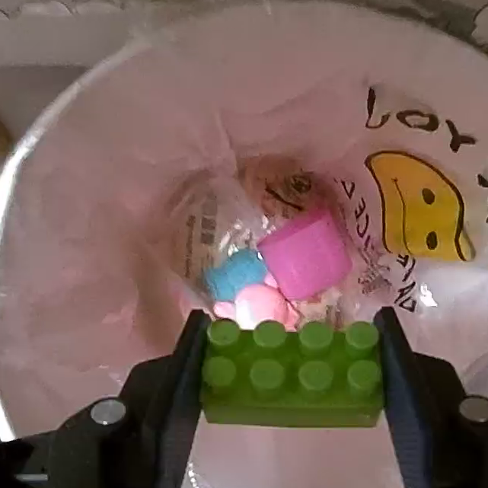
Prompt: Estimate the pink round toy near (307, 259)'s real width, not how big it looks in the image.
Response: Approx. 6.5 cm

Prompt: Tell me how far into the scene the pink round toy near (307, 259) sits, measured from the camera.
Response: Approx. 37.5 cm

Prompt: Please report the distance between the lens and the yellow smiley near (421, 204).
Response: Approx. 27.6 cm

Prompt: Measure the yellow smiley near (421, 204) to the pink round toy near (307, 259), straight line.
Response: Approx. 12.7 cm

